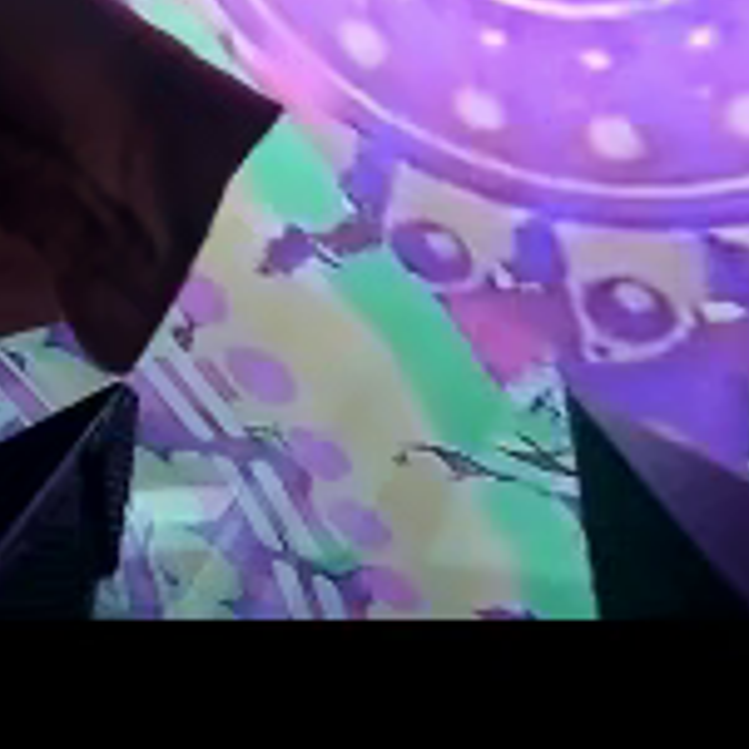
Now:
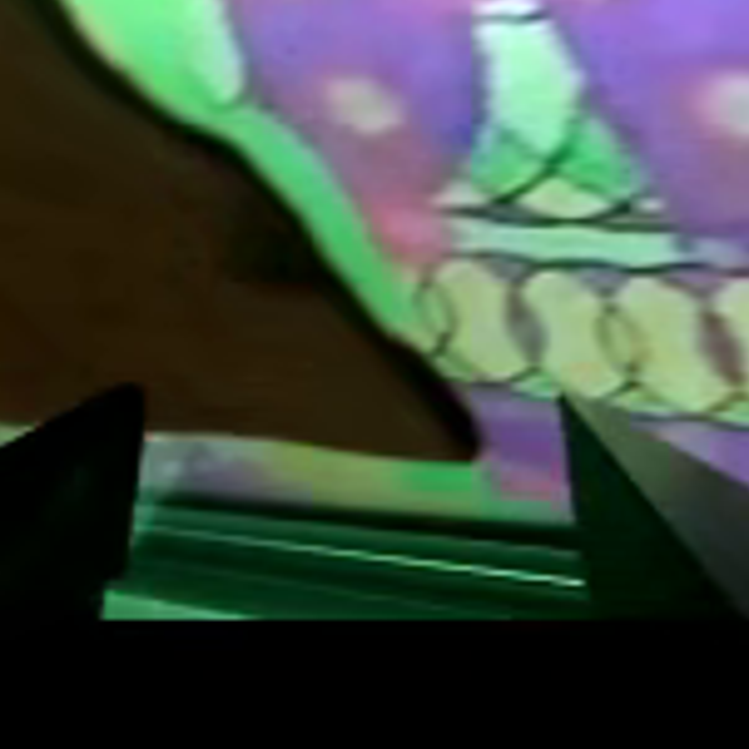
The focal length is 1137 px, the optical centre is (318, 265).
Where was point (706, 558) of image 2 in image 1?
on the gripper
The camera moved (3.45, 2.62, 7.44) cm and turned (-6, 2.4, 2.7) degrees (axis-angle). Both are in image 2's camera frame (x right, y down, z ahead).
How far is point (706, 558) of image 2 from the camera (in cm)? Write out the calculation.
Match in image 1: it moves with the camera, so can't triangulate
Depth by eye ≈ 11.8 cm
